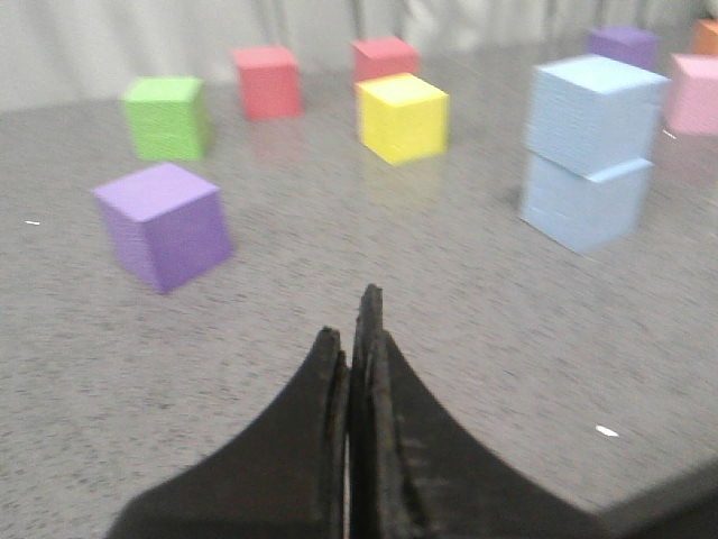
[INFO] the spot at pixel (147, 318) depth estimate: 35.9 cm
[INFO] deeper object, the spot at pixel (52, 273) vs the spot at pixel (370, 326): The spot at pixel (52, 273)
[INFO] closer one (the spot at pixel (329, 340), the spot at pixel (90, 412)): The spot at pixel (329, 340)
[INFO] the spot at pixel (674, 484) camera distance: 26.6 cm
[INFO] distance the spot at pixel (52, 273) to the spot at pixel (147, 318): 9.7 cm
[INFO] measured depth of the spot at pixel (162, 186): 37.9 cm
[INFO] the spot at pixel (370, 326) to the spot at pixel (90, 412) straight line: 24.7 cm
